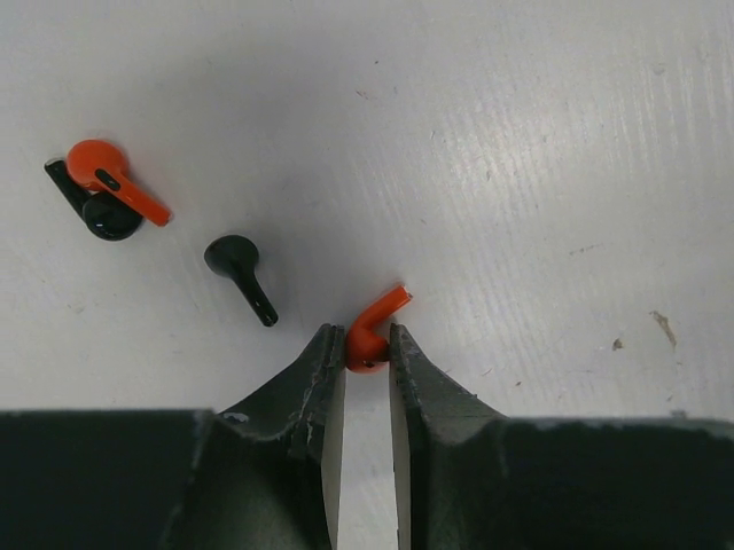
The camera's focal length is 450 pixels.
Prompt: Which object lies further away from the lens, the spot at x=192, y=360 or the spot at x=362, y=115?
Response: That would be the spot at x=192, y=360.

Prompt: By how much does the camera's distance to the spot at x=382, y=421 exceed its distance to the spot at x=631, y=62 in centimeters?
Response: That's about 3.5 cm.

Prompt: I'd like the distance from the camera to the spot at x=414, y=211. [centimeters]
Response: Around 14.1 cm.

